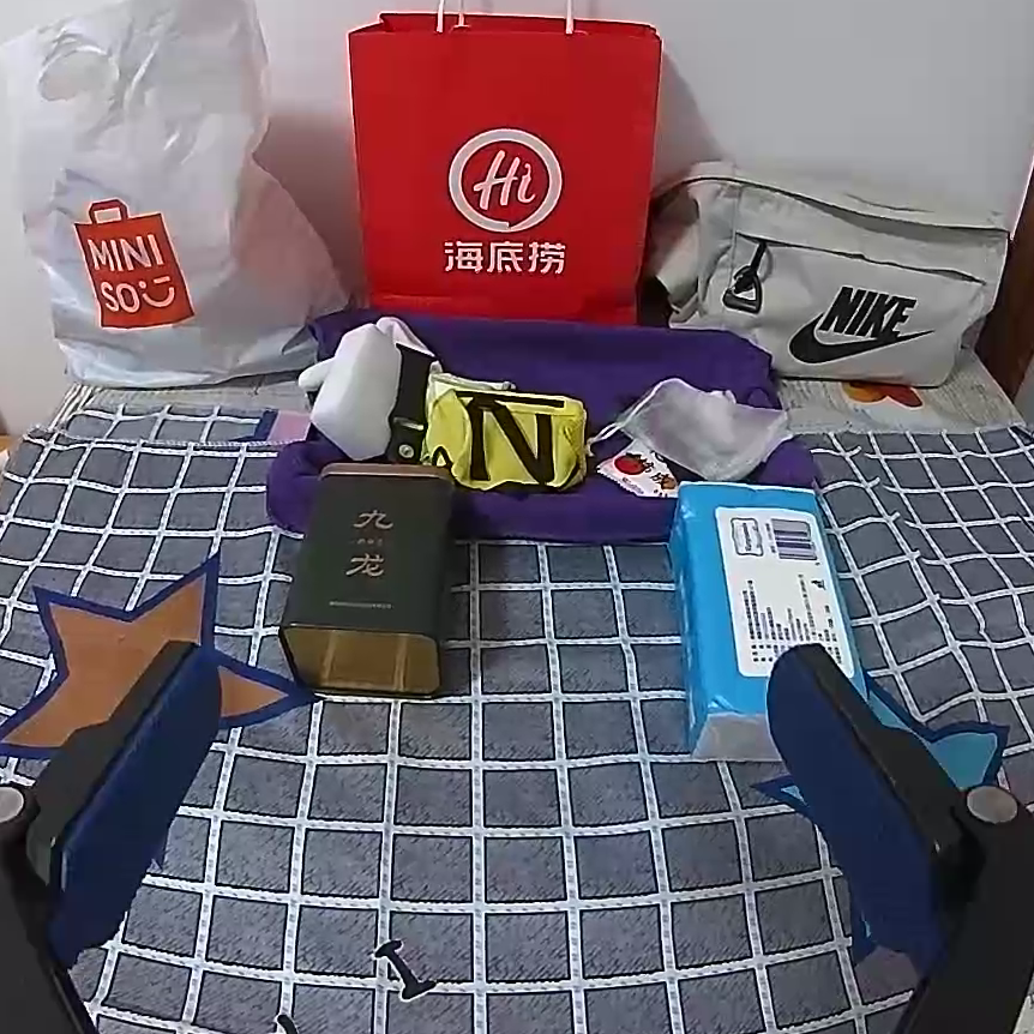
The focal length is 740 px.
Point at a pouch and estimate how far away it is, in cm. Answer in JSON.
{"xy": [508, 439], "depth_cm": 49.1}
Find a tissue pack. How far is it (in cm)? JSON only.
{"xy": [759, 589], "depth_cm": 36.9}
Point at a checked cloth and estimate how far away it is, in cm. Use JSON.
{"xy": [508, 817], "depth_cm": 32.9}
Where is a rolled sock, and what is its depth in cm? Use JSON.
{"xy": [358, 391], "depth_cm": 47.4}
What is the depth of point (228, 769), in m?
0.337
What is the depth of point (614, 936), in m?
0.282
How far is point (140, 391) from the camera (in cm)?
57.3
